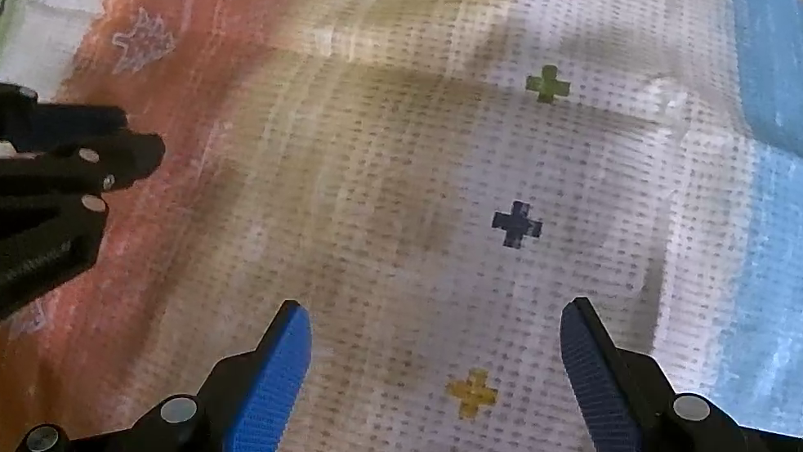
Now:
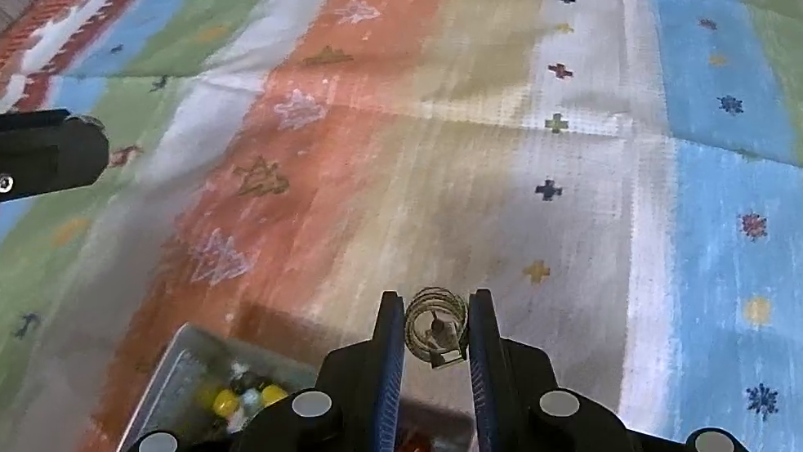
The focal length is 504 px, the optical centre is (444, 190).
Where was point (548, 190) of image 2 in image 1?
[517, 223]
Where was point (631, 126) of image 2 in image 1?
[682, 105]
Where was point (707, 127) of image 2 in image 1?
[797, 116]
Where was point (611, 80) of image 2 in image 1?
[650, 8]
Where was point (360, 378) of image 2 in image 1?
on the gripper
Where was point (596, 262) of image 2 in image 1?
hidden
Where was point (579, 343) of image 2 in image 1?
out of view
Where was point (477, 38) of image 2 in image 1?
out of view
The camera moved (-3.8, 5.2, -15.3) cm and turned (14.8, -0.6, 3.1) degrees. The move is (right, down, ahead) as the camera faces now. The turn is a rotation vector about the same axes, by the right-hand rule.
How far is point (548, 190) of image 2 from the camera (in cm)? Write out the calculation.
In image 1: (517, 223)
Lens distortion: small
Without the rotation = (517, 223) rotated by (-14.8, 0.6, -3.1) degrees = (532, 355)
Disparity in y = 355 - 190 = 165 px
Pixels from centre = 355 - 190 = 165 px
Depth = (focal length * move down - pixels from centre * move ahead) / disparity = (504 * 5.2 - 165 * (-15.3)) / 165 = (2620.8 - (-2524.5)) / 165 = 5145.3 / 165 = 31.2 cm
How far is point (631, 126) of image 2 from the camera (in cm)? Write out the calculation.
In image 1: (682, 105)
Lens distortion: too large to triangulate
Depth ~ 33.6 cm
